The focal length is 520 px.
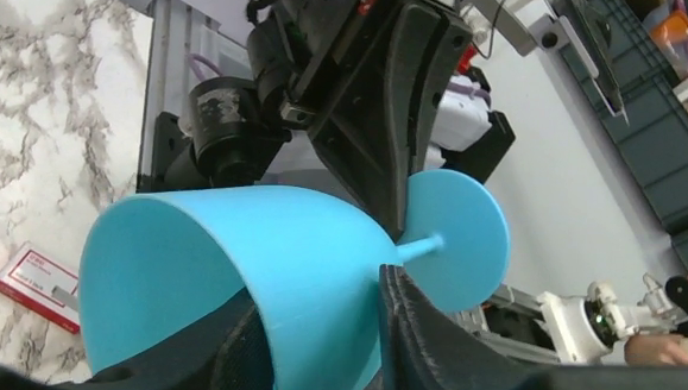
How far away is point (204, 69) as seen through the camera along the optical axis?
66.6 centimetres

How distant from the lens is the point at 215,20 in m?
0.729

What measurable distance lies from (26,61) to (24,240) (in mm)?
189

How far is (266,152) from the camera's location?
44.3cm

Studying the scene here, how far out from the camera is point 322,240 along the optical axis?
0.134m

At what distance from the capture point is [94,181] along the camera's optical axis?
1.526 feet

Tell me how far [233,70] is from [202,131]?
0.314 metres

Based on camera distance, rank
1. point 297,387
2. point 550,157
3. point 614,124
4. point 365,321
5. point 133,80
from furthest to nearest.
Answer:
point 550,157 → point 614,124 → point 133,80 → point 365,321 → point 297,387

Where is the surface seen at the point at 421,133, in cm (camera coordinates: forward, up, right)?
(28.1, 3.3, 4.2)

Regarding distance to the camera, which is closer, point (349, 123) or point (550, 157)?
point (349, 123)

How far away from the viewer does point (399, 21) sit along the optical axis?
25.8cm

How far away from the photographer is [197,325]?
0.320ft

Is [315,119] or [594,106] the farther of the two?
[594,106]

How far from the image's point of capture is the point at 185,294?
0.158 meters

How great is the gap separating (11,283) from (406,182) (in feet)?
0.940

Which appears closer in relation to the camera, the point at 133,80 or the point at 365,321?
the point at 365,321

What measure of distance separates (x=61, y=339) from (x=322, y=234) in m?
0.327

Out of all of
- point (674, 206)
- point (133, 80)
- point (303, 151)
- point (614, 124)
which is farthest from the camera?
point (614, 124)

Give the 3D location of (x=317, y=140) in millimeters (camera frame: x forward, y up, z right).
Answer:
(301, 31, -15)

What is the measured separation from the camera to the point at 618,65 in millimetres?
2306

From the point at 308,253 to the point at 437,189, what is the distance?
146 mm

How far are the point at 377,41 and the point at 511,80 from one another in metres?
2.589

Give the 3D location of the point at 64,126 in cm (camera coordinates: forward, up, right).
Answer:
(47.4, 6.2, -25.5)
